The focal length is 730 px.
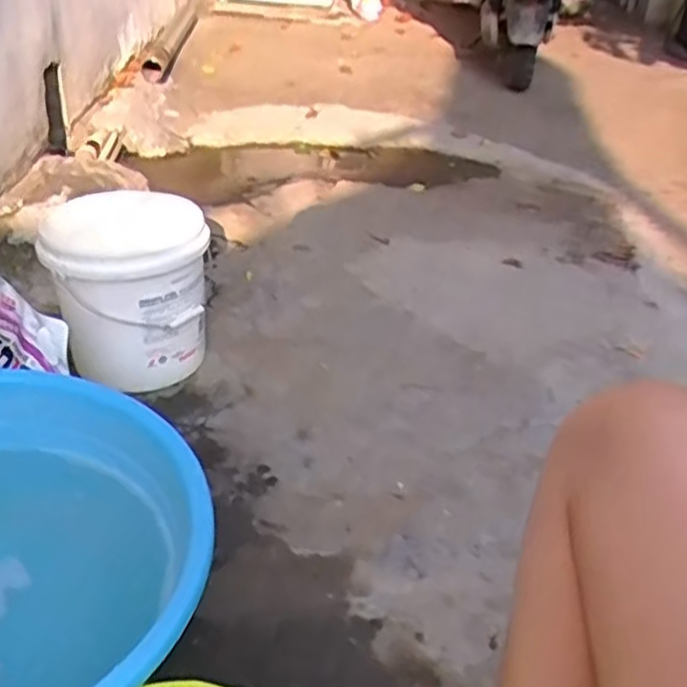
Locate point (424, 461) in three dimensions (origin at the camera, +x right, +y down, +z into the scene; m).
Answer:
(0.127, 0.186, 1.141)

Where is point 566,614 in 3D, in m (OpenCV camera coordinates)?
(0.154, 0.187, 0.502)

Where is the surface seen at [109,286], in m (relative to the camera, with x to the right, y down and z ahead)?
(-0.362, -0.088, 1.123)

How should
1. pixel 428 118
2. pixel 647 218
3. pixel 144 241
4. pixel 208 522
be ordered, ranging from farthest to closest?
pixel 428 118, pixel 647 218, pixel 144 241, pixel 208 522

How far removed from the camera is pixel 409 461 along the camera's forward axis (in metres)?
1.134

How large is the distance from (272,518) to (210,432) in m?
0.212

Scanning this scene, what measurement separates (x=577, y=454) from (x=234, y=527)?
0.606m

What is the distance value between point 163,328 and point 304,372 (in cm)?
27.3

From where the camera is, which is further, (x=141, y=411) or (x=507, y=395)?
(x=507, y=395)

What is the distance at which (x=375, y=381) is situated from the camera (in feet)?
4.305

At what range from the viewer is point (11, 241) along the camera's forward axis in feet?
5.092

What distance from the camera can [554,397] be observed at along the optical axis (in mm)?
1311

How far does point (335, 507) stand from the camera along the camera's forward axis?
3.412 feet

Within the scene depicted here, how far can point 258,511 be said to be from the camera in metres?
1.014

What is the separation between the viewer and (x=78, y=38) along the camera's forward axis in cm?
223.5

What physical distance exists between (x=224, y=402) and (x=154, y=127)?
58.84 inches

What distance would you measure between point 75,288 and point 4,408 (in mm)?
300

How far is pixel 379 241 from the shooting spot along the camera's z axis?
1.862 metres

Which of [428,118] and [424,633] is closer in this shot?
[424,633]

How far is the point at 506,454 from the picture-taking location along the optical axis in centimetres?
115.8

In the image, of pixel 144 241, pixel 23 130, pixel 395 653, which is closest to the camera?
pixel 395 653

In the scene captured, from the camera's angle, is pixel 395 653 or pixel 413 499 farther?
pixel 413 499

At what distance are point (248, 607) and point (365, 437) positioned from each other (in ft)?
1.263
